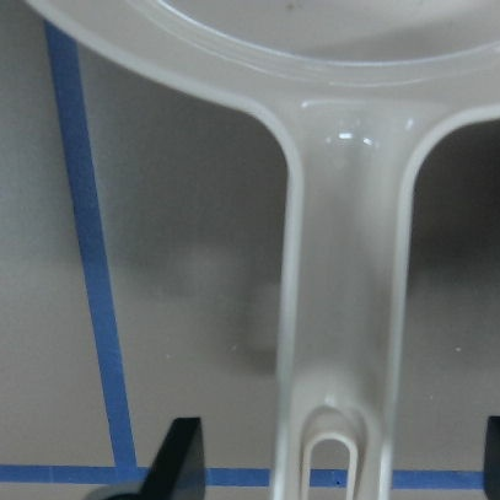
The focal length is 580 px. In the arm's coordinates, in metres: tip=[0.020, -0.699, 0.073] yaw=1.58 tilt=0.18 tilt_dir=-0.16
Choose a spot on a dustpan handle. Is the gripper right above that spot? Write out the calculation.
Dustpan handle: pixel (340, 367)
Spot straight below the gripper: (346, 433)
Error right in the picture ≈ -0.002 m
Error up in the picture ≈ 0.024 m
Picture right, in the arm's axes = (cos(yaw), sin(yaw)) = (cos(1.58), sin(1.58)) = (-0.009, 1.000)
Picture up, in the arm's axes = (-sin(yaw), cos(yaw)) = (-1.000, -0.009)
Move = error right * picture right + error up * picture up = -0.002 * (-0.009, 1.000) + 0.024 * (-1.000, -0.009) = (-0.024, -0.002) m
Target = tip + move = (0.020, -0.699) + (-0.024, -0.002) = (-0.004, -0.701) m
Length of the move = sqrt((-0.024)^2 + (-0.002)^2) = 0.024 m
Lined up (within 0.02 m)? 0.024 >= 0.02, so no
